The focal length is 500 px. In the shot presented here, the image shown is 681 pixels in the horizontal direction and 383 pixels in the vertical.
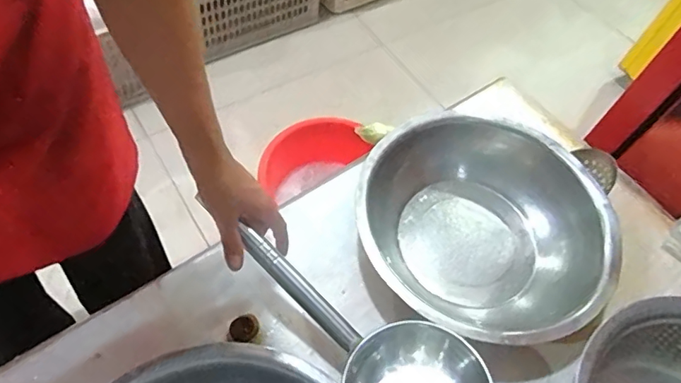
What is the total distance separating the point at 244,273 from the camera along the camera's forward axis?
0.62m

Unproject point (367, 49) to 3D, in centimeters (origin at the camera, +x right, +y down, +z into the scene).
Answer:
(8.9, -46.5, 165.6)

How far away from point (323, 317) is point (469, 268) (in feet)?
0.77

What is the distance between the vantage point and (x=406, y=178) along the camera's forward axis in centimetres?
70.4

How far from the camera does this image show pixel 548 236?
674mm

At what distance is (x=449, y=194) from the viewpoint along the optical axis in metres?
0.72

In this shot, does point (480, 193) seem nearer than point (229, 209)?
No

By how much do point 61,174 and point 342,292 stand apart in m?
0.35

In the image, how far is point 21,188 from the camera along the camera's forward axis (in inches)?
19.40

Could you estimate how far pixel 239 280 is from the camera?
0.62 meters

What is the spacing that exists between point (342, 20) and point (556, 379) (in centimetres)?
134.8

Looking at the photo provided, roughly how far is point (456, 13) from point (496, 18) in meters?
0.15

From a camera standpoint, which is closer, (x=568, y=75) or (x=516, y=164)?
(x=516, y=164)

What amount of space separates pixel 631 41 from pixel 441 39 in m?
0.65

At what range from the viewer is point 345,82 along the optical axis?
1605mm

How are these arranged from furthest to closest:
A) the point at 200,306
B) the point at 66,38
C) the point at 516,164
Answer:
the point at 516,164
the point at 200,306
the point at 66,38

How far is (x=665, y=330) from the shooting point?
59.5 centimetres

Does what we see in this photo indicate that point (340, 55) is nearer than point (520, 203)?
No

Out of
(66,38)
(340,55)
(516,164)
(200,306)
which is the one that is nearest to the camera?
(66,38)

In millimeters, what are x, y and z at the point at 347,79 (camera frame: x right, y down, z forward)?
(21, -358, 1610)

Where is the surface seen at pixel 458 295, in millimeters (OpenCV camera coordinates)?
(149, 131, 640)

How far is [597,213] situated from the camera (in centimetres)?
63.7

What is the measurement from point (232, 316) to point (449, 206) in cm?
33.3
